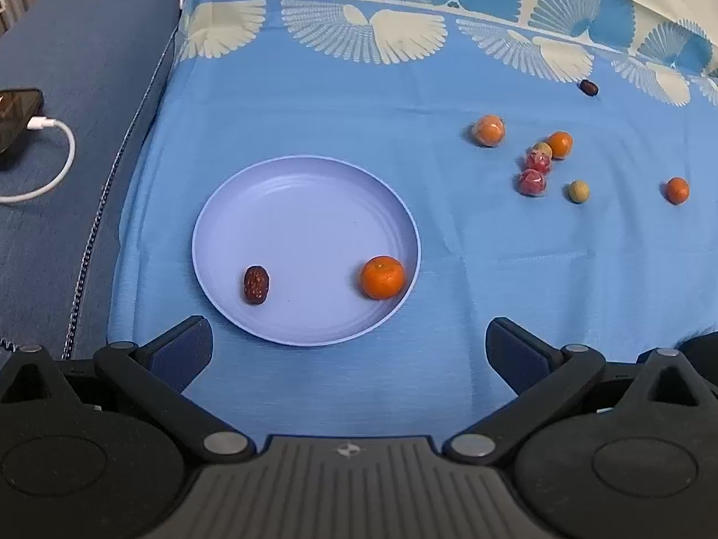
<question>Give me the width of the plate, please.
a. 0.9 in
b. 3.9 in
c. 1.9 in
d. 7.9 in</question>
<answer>d.</answer>
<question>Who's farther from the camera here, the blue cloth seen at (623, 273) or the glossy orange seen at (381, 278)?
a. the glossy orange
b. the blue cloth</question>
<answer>b.</answer>
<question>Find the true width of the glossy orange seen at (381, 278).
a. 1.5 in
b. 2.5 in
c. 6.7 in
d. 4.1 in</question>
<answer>a.</answer>
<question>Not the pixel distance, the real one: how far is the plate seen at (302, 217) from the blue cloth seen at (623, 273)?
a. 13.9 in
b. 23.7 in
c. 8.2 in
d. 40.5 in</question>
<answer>a.</answer>
